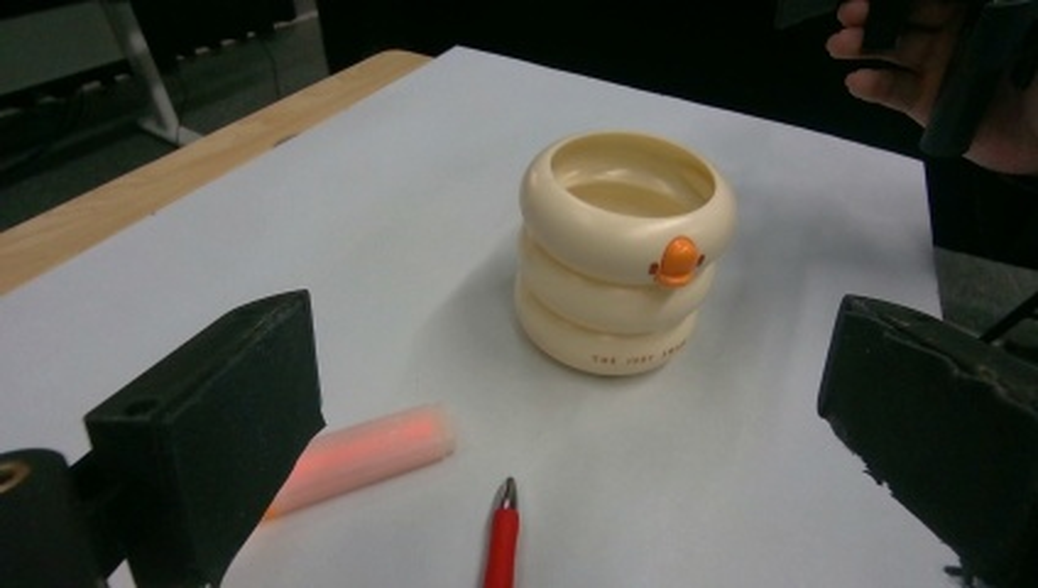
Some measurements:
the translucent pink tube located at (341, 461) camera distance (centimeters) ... 22.8
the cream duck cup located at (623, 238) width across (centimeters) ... 9.4
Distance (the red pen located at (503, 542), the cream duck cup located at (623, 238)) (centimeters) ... 13.2
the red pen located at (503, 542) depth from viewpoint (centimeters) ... 21.1
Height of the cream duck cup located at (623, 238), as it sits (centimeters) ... 9.9
